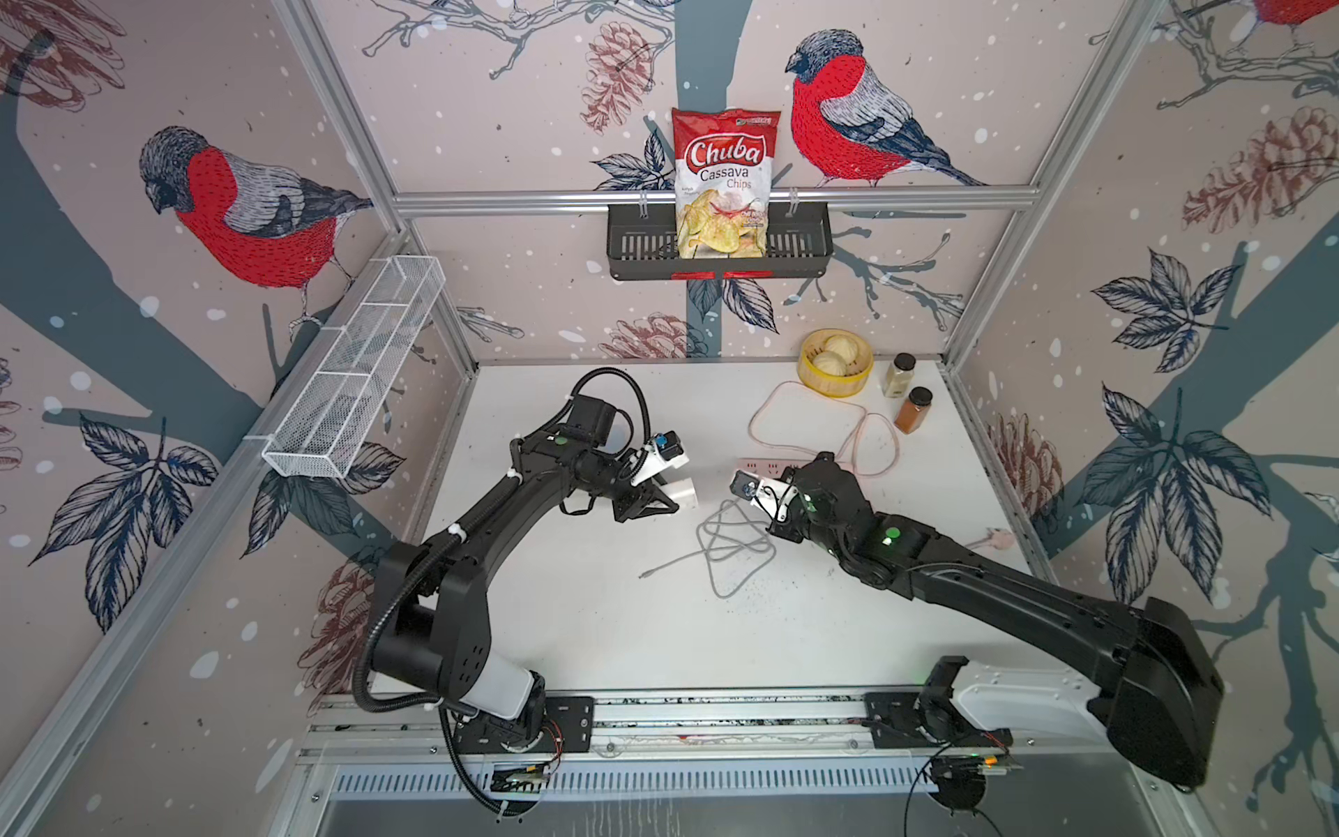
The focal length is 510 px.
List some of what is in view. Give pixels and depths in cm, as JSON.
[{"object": "aluminium frame crossbar", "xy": [889, 201], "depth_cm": 96.0}, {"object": "orange spice jar", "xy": [912, 413], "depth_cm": 104.2}, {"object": "white wire mesh shelf", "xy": [323, 423], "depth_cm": 72.1}, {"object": "white bun in steamer", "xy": [839, 351], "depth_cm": 117.3}, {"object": "red Chuba chips bag", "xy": [723, 158], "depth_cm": 86.2}, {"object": "pale spice jar", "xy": [896, 383], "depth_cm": 111.8}]
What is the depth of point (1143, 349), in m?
0.756
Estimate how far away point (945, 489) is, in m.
1.005
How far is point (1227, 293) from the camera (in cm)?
63.9
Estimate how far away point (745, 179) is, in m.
0.856
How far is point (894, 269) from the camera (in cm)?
112.3
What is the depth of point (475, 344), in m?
1.241
